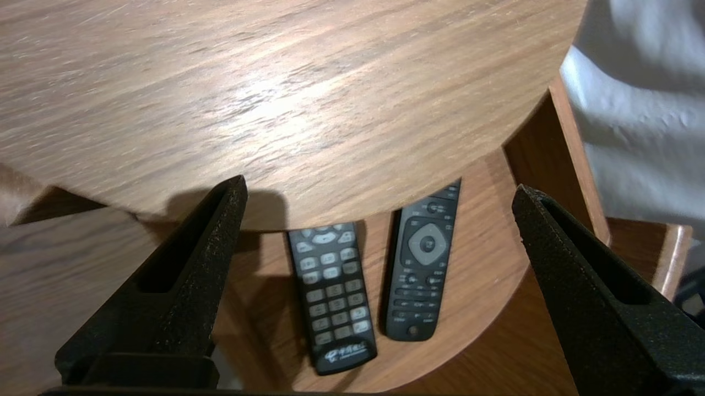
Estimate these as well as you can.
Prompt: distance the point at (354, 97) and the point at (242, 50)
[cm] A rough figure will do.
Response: ~6 centimeters

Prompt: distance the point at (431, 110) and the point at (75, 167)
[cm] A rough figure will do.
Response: ~16 centimeters

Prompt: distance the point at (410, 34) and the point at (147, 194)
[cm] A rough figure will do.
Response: ~15 centimeters

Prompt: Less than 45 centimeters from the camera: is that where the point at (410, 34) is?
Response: yes

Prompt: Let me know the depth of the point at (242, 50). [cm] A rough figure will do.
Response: ~16 centimeters

